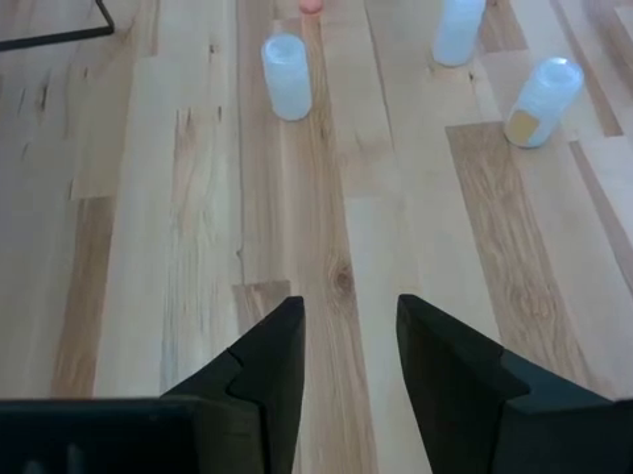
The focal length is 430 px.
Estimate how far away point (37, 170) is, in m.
0.349
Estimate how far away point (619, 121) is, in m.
0.334
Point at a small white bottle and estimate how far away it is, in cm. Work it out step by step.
Pixel: (285, 52)
Edges: (281, 35), (293, 119)
Size in pixels = √((293 − 281)² + (119 − 35)²) = 85 px
True size ≈ 6.5 cm
Distance from the camera = focal length × true size / size in pixels = 430 × 6.5 / 85 = 32.9 cm
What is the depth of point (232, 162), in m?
0.341
